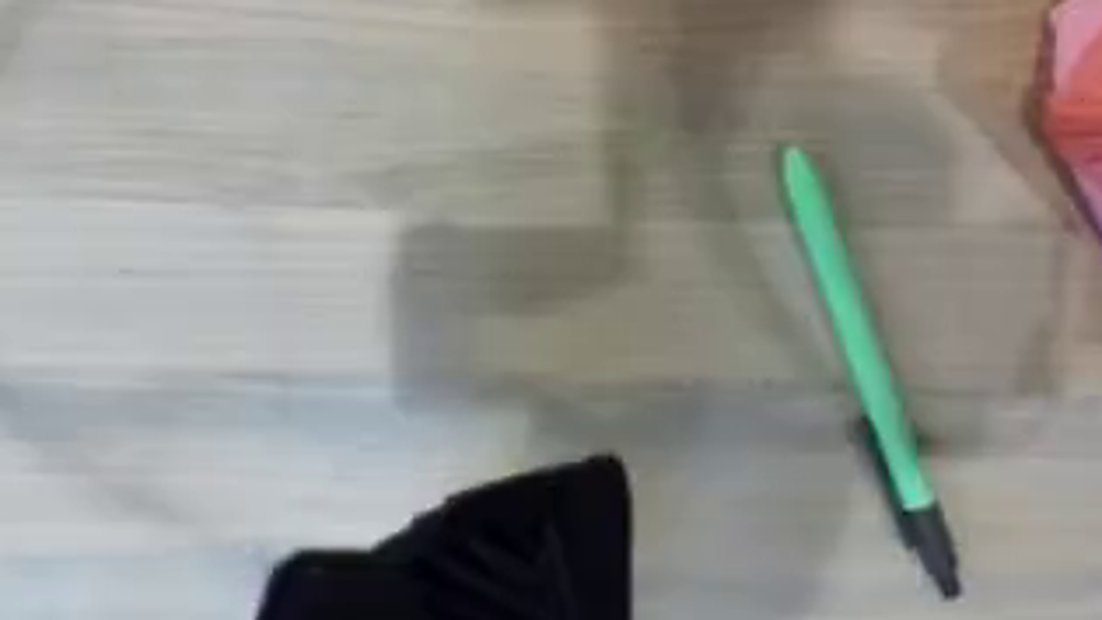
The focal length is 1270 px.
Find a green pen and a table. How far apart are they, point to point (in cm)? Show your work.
Green pen: at (855, 327), depth ≈ 36.2 cm
Table: at (43, 180), depth ≈ 33.6 cm
Difference across the image ≈ 22.2 cm
Depth difference = 36.2 - 33.6 = 2.6 cm
Straight-line distance = sqrt(difference across the image^2 + depth difference^2) = sqrt(22.2^2 + 2.6^2) = 22.4 cm
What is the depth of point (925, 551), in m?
0.39
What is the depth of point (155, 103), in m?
0.33
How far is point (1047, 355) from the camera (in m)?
0.38
